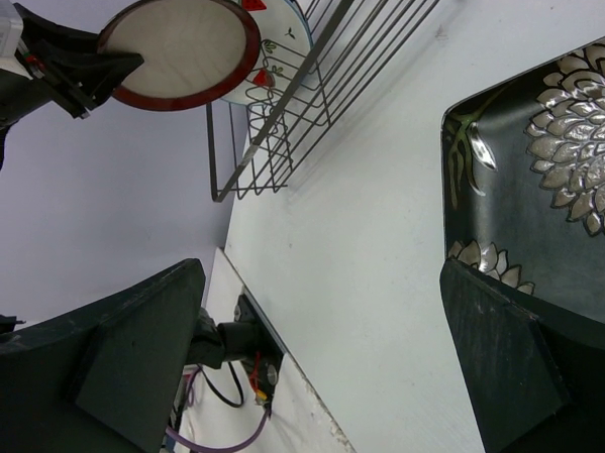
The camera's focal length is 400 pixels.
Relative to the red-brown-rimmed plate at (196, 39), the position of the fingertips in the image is lower.
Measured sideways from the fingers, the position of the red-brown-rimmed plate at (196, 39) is 0.153 metres left.
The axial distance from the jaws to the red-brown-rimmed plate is 0.390 metres.
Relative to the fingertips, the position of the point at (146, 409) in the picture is lower.
